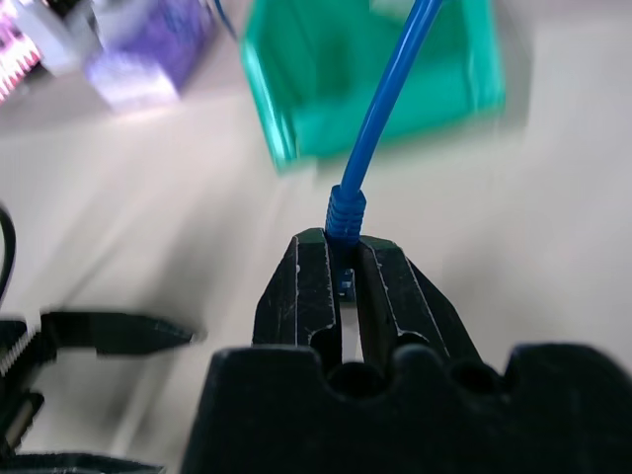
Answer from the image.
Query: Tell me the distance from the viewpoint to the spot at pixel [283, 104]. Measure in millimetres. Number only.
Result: 209
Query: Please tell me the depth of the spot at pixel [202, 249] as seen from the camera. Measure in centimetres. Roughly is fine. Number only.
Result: 24
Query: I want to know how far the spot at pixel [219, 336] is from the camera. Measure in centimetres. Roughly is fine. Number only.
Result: 20
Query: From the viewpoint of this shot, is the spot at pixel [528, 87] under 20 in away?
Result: Yes.
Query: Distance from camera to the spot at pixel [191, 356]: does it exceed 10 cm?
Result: Yes.
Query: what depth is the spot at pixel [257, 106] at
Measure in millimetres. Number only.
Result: 204
